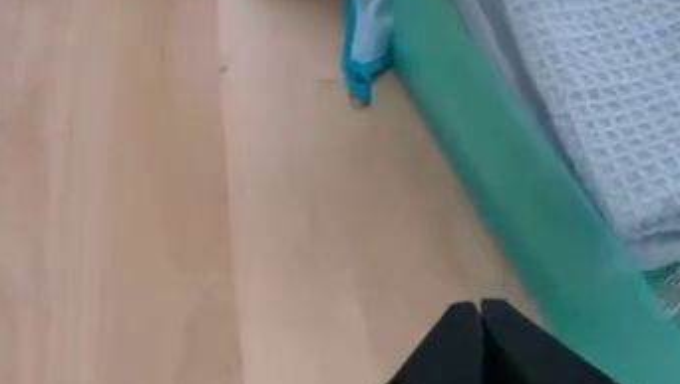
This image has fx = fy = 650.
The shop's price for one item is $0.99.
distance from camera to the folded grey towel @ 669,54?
24 cm

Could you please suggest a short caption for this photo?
Grey waffle-textured cloth in a teal tray

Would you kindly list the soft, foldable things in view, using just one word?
Cloths

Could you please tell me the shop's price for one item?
The shop's price for one item is $0.99.

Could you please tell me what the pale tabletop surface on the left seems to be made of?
Light-coloured wood

